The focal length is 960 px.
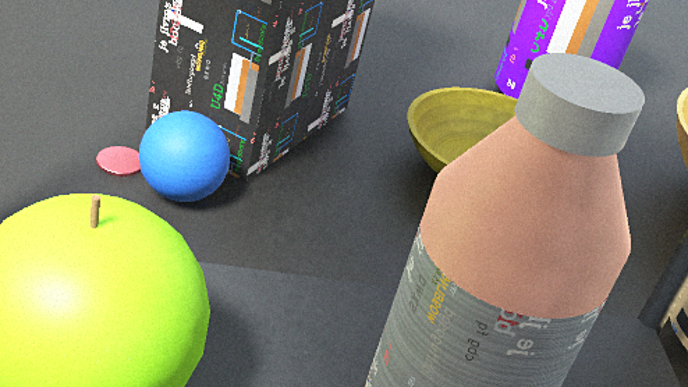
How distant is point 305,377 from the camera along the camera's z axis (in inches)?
13.35

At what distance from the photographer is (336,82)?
1.624ft

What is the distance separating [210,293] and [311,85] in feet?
0.463

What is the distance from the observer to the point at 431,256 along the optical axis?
0.893ft

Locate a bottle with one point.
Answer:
(502,286)

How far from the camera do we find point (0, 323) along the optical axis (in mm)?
258

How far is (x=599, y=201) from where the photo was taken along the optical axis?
0.255 metres

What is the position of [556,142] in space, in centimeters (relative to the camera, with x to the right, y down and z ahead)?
(5.4, -1.3, 24.8)

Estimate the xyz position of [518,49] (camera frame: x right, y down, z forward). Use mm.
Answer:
(98, -81, 554)

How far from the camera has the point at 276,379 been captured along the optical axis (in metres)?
0.335

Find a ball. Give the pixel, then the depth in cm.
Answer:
[184,156], 40.2 cm

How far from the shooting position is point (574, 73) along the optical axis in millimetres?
256

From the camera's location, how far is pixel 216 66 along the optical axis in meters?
0.429

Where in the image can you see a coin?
(119, 160)
